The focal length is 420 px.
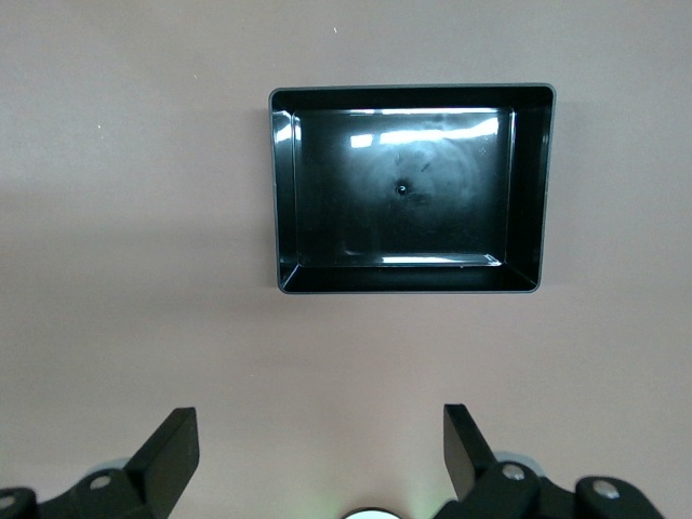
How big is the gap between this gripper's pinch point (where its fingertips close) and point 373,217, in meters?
0.456

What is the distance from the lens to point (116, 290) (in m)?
0.637

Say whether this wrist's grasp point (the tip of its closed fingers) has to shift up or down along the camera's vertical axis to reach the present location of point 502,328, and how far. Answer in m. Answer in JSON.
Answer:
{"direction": "down", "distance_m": 0.041}

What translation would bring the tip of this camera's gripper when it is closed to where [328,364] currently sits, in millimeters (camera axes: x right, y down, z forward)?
(-21, 102, 488)

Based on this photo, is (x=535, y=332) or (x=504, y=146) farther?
(x=535, y=332)

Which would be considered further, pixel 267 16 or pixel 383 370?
pixel 383 370

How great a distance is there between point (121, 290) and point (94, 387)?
179 millimetres

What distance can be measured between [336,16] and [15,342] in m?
0.694

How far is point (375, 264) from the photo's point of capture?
61.5 cm

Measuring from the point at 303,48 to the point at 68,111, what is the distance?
342mm

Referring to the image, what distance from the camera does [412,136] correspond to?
574 millimetres

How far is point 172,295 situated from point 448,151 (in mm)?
458

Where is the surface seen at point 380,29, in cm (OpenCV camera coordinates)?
(4.1, -30.4, 54.5)

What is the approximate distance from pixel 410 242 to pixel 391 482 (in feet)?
1.332

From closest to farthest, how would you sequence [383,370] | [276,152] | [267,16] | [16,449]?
[276,152], [267,16], [383,370], [16,449]

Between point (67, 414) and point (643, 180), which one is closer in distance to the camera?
point (643, 180)

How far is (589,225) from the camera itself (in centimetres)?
59.1

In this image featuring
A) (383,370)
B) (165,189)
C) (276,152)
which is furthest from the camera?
(383,370)

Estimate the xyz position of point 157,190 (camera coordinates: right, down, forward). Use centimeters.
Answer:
(-27.6, -10.2, 60.1)

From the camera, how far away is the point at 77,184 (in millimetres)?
602

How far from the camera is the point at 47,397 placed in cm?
68.2

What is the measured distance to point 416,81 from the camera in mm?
558

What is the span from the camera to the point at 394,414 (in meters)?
0.665

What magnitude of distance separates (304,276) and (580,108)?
1.434ft

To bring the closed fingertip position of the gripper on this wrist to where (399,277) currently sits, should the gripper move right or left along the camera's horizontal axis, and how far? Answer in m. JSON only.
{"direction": "right", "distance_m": 0.080}

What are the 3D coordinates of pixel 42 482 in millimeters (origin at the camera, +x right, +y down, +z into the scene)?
(-531, 384, 720)

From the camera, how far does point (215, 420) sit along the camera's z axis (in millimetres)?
681
